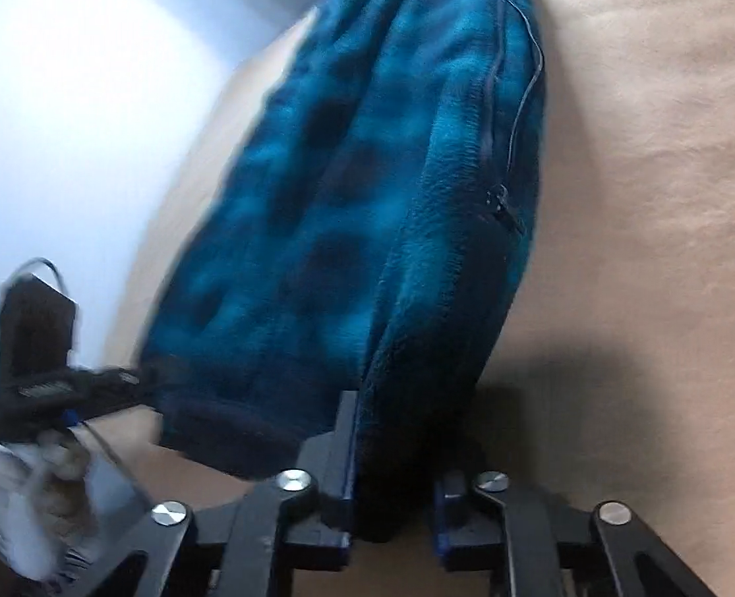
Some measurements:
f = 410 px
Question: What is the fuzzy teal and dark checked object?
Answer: It looks like a folded garment made of soft fabric.

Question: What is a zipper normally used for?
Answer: Fastening

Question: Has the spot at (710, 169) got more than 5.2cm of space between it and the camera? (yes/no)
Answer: Yes

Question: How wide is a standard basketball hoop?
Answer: About 46 cm (18 inches)

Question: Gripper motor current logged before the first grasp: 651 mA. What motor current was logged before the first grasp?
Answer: 651 mA

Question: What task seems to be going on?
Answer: Robot grippers seem to be handling or folding a piece of clothing.

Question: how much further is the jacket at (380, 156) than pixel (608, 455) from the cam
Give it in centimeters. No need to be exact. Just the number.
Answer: 9

